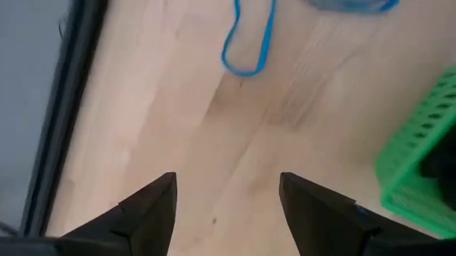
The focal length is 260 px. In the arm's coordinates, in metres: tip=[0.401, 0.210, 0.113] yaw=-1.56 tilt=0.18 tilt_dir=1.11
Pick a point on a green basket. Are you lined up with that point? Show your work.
Green basket: at (411, 199)
Where the gripper would land: (240, 130)
Error right in the image: about 0.128 m
Error up in the image: about -0.042 m
Image right, in the arm's axes = (cos(yaw), sin(yaw)) = (cos(-1.56), sin(-1.56)) = (0.011, -1.000)
Image up, in the arm's axes = (-sin(yaw), cos(yaw)) = (1.000, 0.011)
Move = error right * image right + error up * image up = 0.128 * (0.011, -1.000) + (-0.042) * (1.000, 0.011) = (-0.041, -0.128) m
Target = tip + move = (0.401, 0.210) + (-0.041, -0.128) = (0.360, 0.082) m
Distance to move = sqrt((-0.041)^2 + (-0.128)^2) = 0.134 m
Lined up (within 0.02 m)? 0.134 >= 0.02, so no
